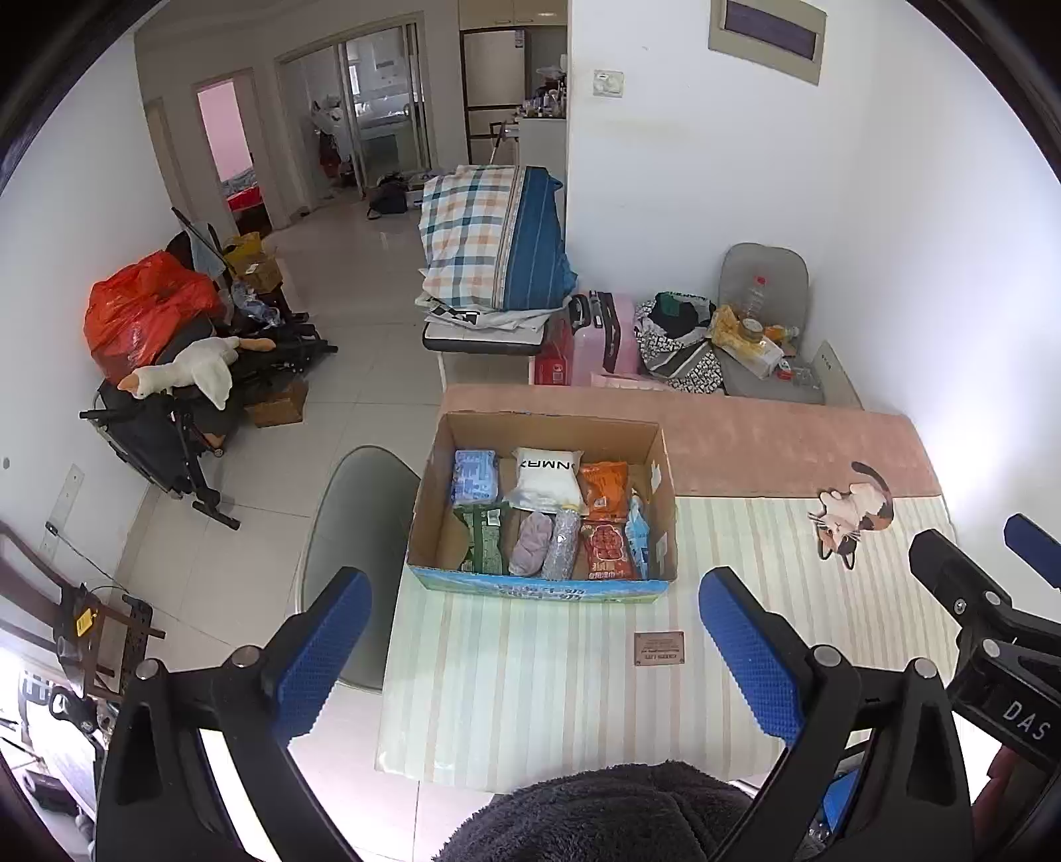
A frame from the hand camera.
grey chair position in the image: (352, 531)
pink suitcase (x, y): (604, 339)
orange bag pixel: (604, 488)
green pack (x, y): (486, 539)
